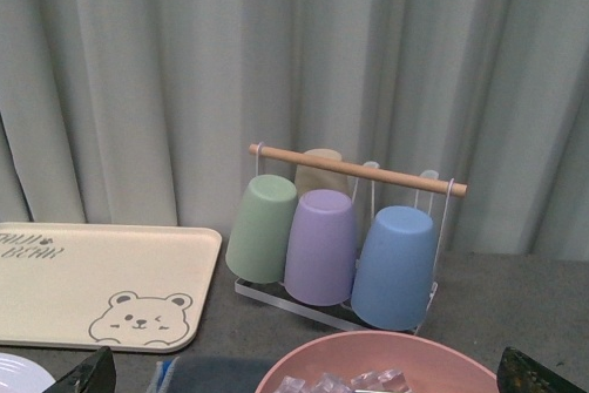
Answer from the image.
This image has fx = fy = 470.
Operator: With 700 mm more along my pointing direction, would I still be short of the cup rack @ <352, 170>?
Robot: no
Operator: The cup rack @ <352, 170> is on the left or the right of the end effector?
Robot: right
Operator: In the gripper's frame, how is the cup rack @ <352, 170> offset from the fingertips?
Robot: 95 mm to the right; 111 mm down; 425 mm forward
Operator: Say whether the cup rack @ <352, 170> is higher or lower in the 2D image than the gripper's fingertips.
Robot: higher
